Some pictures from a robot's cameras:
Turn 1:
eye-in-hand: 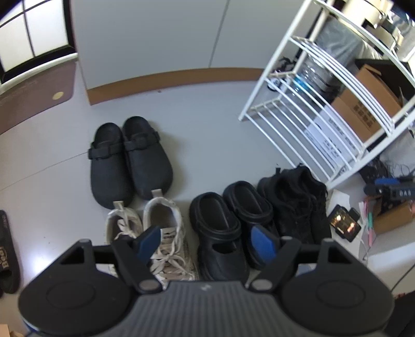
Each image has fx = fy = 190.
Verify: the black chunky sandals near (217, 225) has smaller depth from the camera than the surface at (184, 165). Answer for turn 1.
Yes.
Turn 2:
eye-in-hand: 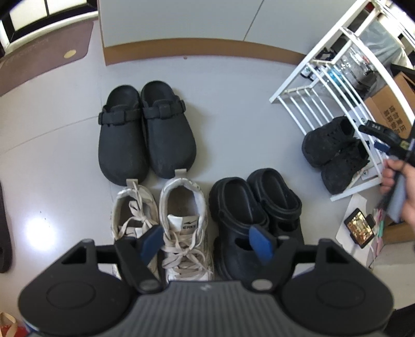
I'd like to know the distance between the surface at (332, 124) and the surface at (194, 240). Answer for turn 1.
67.8cm.
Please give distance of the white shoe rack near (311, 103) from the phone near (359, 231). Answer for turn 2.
52.9cm.
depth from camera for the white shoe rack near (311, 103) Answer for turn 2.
65.4cm.
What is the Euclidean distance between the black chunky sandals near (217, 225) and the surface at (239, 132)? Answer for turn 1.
37.4cm.
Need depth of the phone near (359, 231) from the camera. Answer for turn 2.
50.2cm.
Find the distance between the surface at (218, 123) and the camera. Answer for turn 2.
52.7cm.
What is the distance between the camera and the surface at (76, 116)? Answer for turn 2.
43.8cm.
